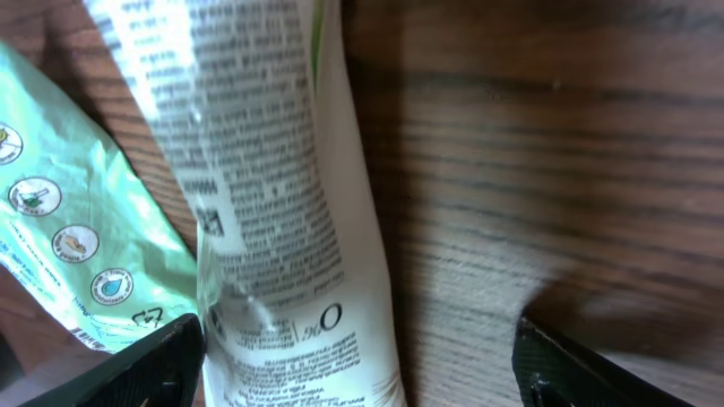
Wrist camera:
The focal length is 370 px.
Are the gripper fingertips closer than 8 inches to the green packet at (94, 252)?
yes
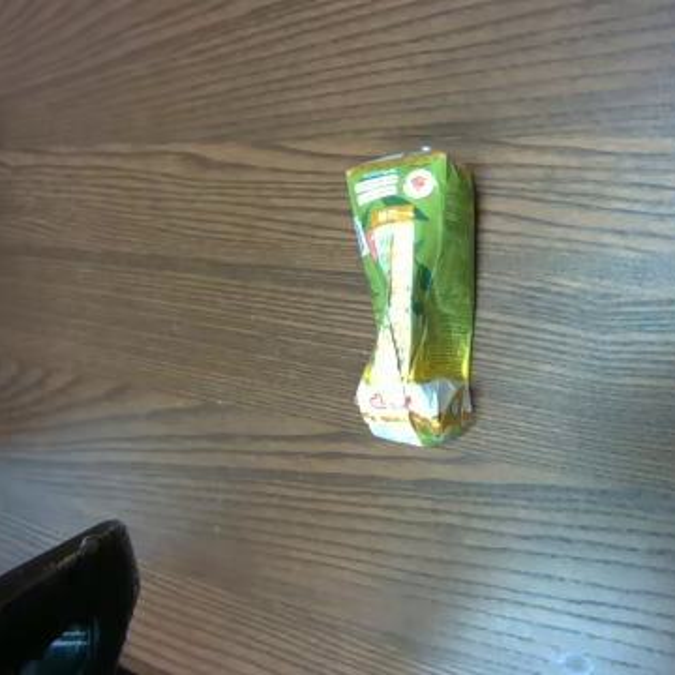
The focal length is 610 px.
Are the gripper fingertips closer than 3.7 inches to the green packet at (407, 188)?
no
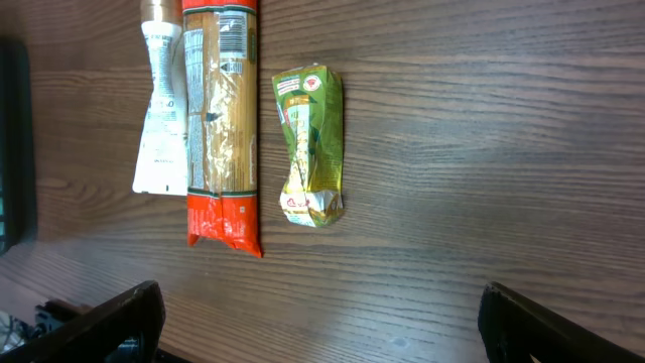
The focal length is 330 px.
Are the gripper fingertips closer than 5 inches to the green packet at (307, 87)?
no
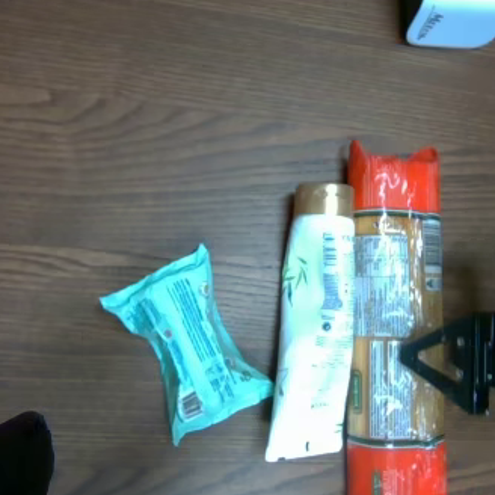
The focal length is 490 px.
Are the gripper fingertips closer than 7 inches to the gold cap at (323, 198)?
no
